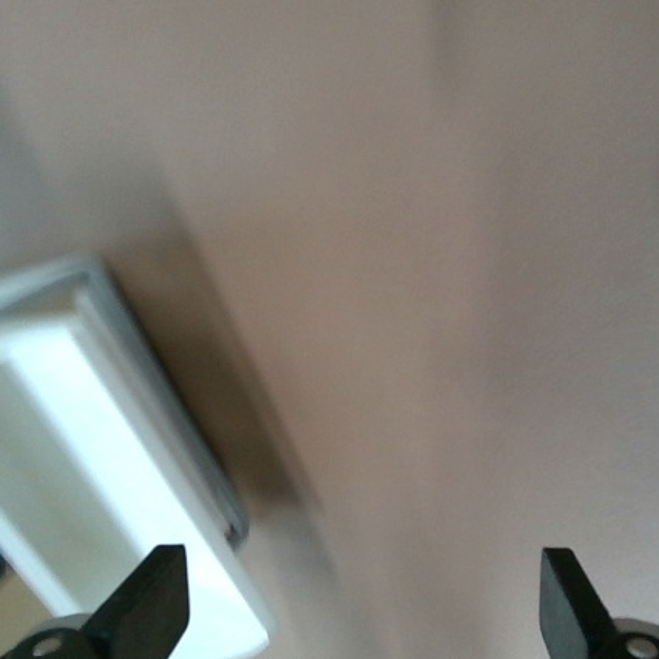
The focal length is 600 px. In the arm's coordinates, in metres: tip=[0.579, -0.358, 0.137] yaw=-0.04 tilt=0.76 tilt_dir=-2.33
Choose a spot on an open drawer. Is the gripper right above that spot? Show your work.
Open drawer: at (74, 471)
Going straight down, the gripper lands at: (550, 329)
Error right in the image ≈ -0.320 m
Error up in the image ≈ -0.190 m
Image right, in the arm's axes = (cos(yaw), sin(yaw)) = (cos(-0.04), sin(-0.04)) = (0.999, -0.040)
Image up, in the arm's axes = (-sin(yaw), cos(yaw)) = (0.040, 0.999)
Move = error right * image right + error up * image up = -0.320 * (0.999, -0.040) + (-0.190) * (0.040, 0.999) = (-0.327, -0.177) m
Target = tip + move = (0.579, -0.358) + (-0.327, -0.177) = (0.252, -0.535) m
Distance to move = sqrt((-0.327)^2 + (-0.177)^2) = 0.372 m
Lined up (within 0.02 m)? 0.372 >= 0.02, so no
